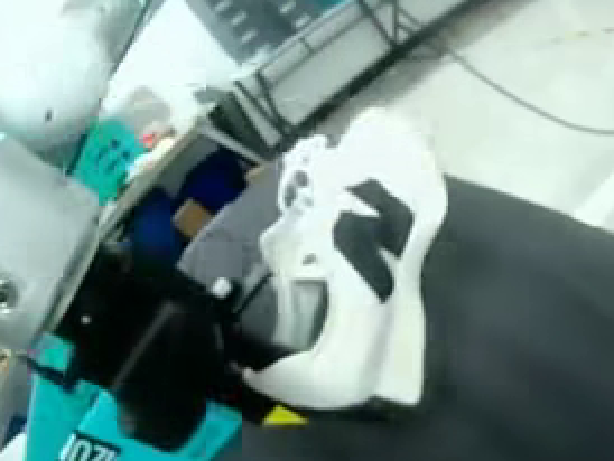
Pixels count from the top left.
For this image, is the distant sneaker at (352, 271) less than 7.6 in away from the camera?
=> no
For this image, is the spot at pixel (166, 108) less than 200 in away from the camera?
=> yes
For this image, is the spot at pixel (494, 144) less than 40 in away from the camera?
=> no
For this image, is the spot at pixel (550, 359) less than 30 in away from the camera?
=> yes
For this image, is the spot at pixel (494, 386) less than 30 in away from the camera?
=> yes
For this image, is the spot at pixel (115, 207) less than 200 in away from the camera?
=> yes
